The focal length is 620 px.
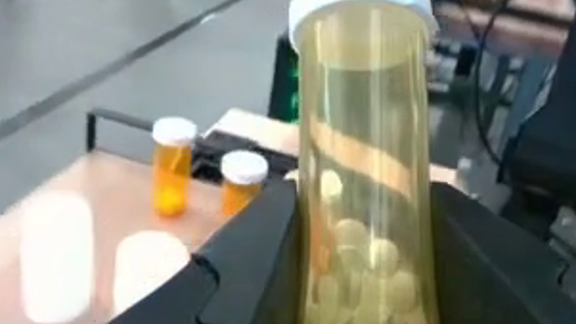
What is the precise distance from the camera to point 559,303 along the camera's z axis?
0.065m

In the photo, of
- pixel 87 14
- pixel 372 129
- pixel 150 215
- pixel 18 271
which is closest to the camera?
pixel 372 129

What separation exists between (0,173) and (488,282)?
7.468 ft

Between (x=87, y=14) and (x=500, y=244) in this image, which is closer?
(x=500, y=244)

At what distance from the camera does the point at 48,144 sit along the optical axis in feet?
7.599

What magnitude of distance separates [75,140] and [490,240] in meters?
2.416

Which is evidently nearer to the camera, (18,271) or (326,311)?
(326,311)

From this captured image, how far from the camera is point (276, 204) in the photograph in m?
0.095

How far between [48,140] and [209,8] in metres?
1.802

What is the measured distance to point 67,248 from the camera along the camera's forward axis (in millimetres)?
313

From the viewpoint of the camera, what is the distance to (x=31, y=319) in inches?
12.90

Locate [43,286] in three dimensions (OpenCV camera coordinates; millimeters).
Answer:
(-121, 61, 318)

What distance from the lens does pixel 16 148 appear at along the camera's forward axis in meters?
2.263

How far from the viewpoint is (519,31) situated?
1.452 meters

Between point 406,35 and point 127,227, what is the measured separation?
329 mm

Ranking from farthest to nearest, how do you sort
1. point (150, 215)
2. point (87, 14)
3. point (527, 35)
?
point (87, 14) → point (527, 35) → point (150, 215)

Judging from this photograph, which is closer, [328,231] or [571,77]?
[328,231]

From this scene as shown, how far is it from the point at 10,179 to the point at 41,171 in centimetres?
9.8

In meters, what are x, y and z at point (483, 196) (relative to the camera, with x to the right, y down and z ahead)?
(0.226, 0.039, 0.714)

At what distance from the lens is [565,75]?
23.73 inches

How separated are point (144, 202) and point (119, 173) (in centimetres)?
4.3

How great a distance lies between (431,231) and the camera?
9.6 cm

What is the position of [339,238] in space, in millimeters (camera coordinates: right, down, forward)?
(8, 12, 98)
